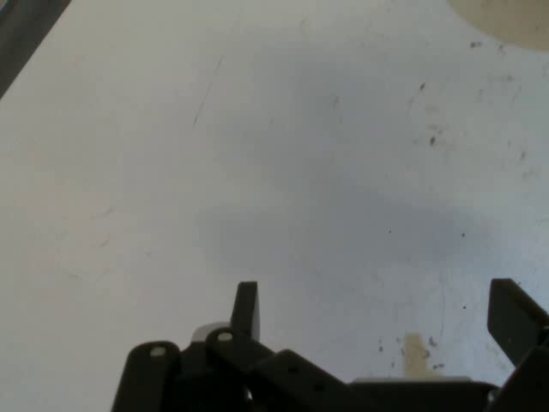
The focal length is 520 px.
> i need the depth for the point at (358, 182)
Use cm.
Approximately 30.9 centimeters.
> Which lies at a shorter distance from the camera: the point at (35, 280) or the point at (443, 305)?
The point at (443, 305).
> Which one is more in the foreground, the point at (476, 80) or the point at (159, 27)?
The point at (476, 80).
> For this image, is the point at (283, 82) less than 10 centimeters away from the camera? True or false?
False.
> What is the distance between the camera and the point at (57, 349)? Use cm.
Approximately 31.5 centimeters.
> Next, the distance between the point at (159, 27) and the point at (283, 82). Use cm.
Approximately 10.9 centimeters.
